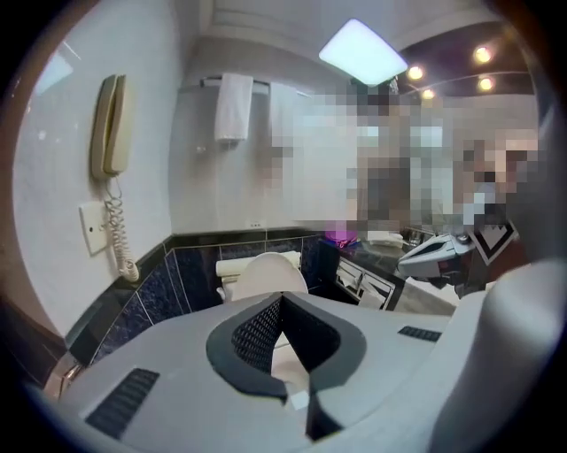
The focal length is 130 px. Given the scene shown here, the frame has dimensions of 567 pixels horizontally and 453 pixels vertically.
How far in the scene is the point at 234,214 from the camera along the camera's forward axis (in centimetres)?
62.1

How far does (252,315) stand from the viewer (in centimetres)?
7.1

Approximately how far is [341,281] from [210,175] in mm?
860

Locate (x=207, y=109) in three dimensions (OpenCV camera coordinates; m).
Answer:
(-0.347, -0.546, 0.467)

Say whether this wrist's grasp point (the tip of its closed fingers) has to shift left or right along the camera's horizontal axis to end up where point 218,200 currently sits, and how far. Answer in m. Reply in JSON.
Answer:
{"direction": "left", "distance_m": 0.298}

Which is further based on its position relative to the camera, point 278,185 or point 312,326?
point 278,185

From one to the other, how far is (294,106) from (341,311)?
30.75 inches

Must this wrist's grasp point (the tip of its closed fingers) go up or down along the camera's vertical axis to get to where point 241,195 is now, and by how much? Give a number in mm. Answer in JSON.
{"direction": "up", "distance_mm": 194}

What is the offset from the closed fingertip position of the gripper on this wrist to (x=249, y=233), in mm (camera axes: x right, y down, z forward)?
(-169, -10, 555)

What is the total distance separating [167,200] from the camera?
1.599 ft

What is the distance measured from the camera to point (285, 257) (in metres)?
0.55

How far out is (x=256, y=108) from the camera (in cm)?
54.5

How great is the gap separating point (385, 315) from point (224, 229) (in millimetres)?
654

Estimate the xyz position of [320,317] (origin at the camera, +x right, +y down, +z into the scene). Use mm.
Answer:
(23, 54, 67)

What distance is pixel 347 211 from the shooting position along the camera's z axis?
0.90 metres

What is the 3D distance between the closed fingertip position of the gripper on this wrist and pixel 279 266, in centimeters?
45.4

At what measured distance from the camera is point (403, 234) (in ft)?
2.48

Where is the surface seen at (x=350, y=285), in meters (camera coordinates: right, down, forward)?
(0.354, 0.313, 0.607)

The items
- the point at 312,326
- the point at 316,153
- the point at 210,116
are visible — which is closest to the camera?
the point at 312,326

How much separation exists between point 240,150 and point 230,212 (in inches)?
11.79

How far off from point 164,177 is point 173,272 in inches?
16.67

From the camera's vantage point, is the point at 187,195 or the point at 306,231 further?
the point at 306,231

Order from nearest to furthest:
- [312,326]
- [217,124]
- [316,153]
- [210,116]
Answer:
[312,326]
[217,124]
[210,116]
[316,153]

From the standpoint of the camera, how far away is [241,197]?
24.34 inches

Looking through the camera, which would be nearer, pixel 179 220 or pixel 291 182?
pixel 179 220

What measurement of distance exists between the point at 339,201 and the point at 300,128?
1.686ft

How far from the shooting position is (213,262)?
0.63 meters
